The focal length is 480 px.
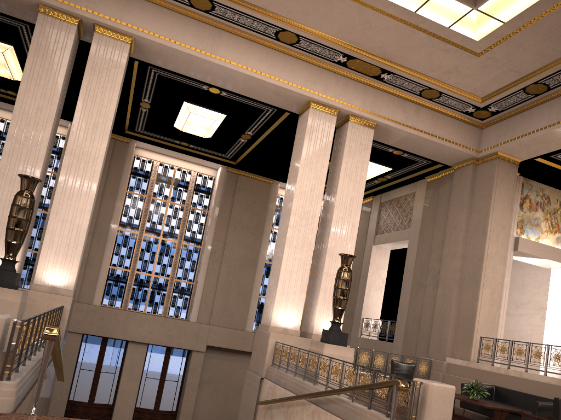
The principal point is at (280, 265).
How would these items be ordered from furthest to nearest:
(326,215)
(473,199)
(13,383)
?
(473,199) > (326,215) > (13,383)

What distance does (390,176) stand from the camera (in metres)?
15.8

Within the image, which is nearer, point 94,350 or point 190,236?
point 94,350

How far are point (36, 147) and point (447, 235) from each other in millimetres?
10041

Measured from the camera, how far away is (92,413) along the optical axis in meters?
15.5

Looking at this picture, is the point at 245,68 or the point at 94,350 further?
the point at 94,350

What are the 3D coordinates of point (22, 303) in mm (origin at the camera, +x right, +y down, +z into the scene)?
(-4093, 602, 7648)

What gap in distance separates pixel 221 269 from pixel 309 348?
790cm

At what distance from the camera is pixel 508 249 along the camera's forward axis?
13045 millimetres

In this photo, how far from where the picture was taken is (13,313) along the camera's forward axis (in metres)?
7.43

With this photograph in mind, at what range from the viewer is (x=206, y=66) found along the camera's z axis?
10.5m

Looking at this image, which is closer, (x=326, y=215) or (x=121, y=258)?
(x=326, y=215)

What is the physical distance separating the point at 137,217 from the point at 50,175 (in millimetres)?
3056

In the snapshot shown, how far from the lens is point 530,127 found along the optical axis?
1113cm

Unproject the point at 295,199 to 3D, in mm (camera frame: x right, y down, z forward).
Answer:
(341, -1482, 10911)

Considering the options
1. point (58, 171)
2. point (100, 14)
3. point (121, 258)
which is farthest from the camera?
point (121, 258)

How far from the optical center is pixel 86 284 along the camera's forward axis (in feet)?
51.0

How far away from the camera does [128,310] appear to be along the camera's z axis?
1605cm

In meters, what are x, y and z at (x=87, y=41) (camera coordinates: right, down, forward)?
(-4.14, -4.80, 10.34)

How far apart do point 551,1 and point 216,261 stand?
12.0 metres

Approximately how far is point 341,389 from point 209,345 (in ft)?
36.4

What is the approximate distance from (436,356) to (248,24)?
9.08 meters

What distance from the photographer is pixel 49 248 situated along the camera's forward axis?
9108mm
